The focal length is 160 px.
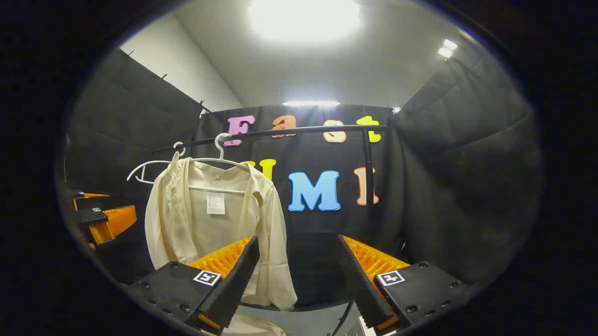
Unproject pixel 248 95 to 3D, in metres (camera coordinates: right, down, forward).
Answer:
(-0.986, -1.613, 2.680)

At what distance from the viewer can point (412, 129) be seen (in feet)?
2.964

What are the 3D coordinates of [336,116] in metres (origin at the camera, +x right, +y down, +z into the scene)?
(0.313, -0.486, 1.227)

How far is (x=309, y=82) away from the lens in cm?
238.5

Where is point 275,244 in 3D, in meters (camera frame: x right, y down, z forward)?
(-0.077, 0.283, 0.458)

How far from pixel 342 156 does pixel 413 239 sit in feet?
2.737

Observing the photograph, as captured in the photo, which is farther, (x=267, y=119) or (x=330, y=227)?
(x=267, y=119)

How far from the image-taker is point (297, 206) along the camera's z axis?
3.197ft

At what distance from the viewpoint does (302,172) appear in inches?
41.74

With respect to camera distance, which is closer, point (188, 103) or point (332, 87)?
point (188, 103)

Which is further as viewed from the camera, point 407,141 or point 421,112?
point 407,141

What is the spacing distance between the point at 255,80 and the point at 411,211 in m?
2.942

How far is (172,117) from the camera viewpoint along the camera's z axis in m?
0.939

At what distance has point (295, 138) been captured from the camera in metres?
1.169

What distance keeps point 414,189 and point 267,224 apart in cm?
94.7

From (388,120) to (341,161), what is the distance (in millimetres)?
621

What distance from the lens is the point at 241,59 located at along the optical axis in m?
1.792

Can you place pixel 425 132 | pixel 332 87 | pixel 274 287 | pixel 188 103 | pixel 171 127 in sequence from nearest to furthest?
pixel 274 287 < pixel 425 132 < pixel 171 127 < pixel 188 103 < pixel 332 87

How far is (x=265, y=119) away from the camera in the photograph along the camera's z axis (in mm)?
1271

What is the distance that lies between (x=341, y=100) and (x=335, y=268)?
3032 mm

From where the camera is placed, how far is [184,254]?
26.3cm

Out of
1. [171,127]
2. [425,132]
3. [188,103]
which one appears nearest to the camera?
[425,132]

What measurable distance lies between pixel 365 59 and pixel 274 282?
2931 mm
